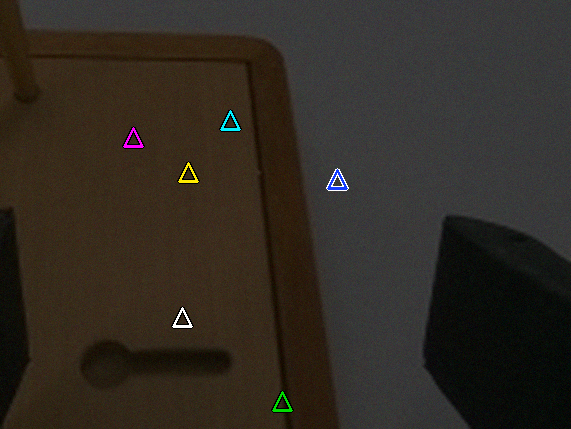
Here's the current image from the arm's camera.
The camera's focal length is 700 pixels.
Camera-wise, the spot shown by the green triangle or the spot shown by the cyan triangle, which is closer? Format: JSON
{"value": "spot shown by the green triangle"}
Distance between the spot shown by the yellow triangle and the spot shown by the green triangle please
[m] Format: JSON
{"value_m": 0.055}
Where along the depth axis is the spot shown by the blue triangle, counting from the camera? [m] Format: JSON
{"value_m": 0.189}
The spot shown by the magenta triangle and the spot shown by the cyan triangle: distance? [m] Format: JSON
{"value_m": 0.023}
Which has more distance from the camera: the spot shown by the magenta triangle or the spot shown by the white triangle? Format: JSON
{"value": "spot shown by the magenta triangle"}
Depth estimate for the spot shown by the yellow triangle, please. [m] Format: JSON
{"value_m": 0.157}
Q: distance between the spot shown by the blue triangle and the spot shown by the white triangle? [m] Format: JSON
{"value_m": 0.068}
